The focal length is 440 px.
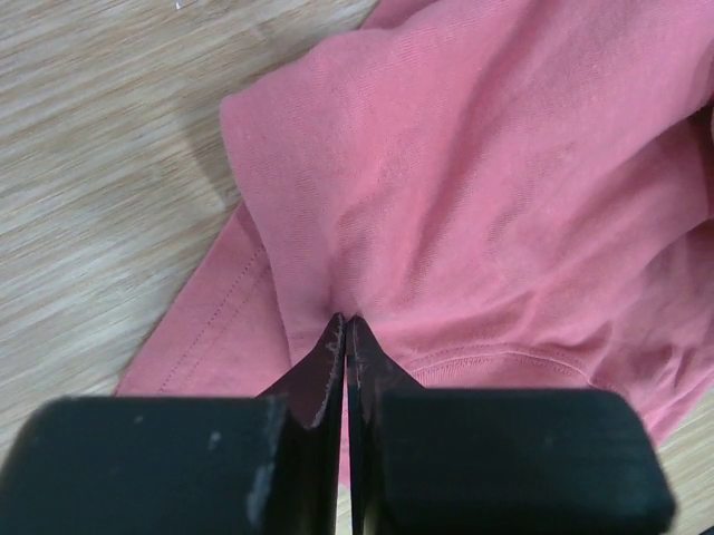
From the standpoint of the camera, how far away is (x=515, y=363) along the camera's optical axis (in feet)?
0.61

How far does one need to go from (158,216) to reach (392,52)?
8.8 centimetres

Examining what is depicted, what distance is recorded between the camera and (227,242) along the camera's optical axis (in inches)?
5.81

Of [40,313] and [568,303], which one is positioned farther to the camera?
[568,303]

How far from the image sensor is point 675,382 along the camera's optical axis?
0.22m

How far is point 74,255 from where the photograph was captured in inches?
5.39

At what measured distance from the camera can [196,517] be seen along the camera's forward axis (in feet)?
0.09

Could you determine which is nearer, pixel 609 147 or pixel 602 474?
pixel 602 474

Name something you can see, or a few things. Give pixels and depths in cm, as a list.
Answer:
- pink cloth [469,190]: 14.5 cm

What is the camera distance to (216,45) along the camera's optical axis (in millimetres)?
128

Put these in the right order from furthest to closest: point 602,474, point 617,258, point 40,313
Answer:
point 617,258 → point 40,313 → point 602,474

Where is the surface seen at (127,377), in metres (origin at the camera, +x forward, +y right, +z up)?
(0.155, -0.082, -0.038)

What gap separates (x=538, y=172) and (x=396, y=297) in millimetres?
64

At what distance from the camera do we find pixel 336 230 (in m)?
0.14

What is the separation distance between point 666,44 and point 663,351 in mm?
145

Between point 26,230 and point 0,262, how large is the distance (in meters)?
0.01

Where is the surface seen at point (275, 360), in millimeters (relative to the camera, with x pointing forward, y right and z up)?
(168, -32, -35)

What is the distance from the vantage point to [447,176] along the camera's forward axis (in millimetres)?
146
